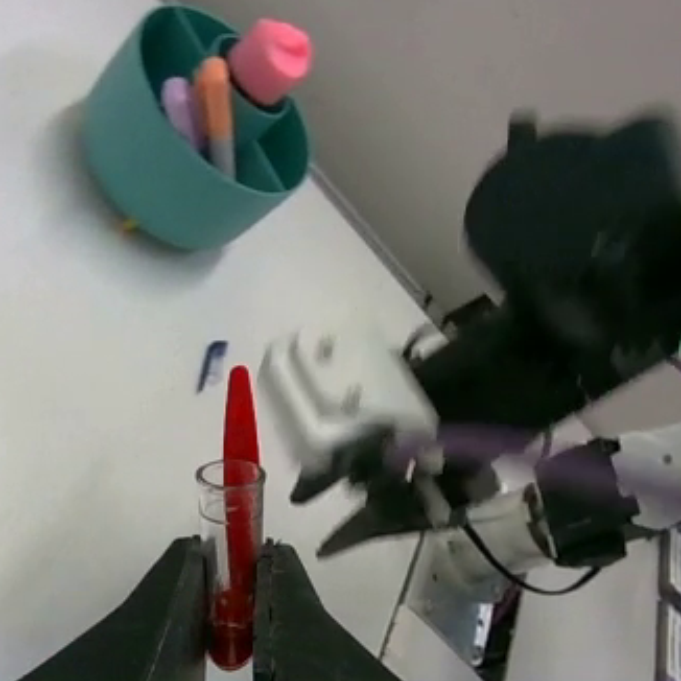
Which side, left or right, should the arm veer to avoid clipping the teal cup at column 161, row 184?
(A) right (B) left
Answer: (A) right
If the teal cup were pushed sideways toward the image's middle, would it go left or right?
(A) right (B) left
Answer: (A) right
